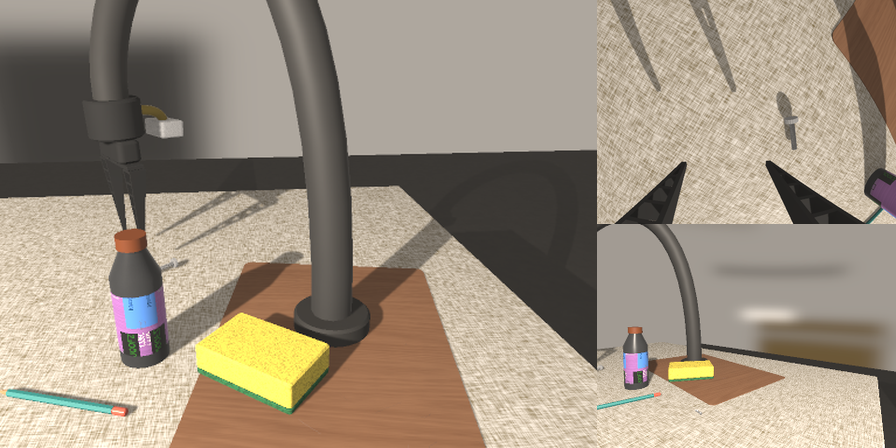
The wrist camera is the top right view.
In the tool frame, the bolt is offset from the fingertips by 68mm to the right, 20mm up and 25mm forward.
The remaining forward travel before the fingers are even with the pencil is 25mm.
To line up with the pencil, the gripper must shift right.
In the gripper's frame, the pencil sits relative to its pointing line, up or down, at 170mm down.
